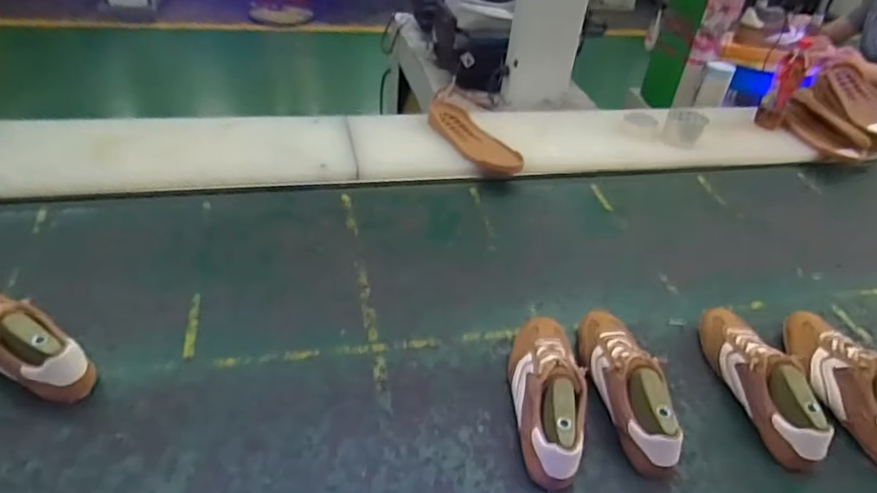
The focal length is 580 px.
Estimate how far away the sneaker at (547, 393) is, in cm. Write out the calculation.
Edge pixels: (533, 317), (566, 487)
True size parallel to the image plane ~ 23.2 cm
Size in the image = sqrt((566 - 533)**2 + (487 - 317)**2) = 173 px
Depth = focal length * true size / size in the image = 580 * 23.2 / 173 = 77.8 cm
